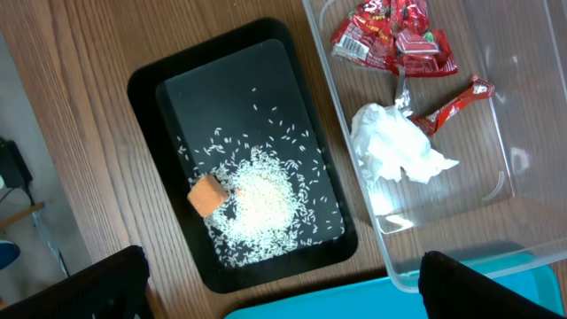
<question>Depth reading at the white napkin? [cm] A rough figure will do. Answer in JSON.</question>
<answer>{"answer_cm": 27}</answer>
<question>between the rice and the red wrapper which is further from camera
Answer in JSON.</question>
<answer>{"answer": "rice"}</answer>
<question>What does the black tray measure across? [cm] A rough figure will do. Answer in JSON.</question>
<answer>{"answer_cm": 19}</answer>
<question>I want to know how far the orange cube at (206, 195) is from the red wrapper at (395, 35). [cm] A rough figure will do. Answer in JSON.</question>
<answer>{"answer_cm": 26}</answer>
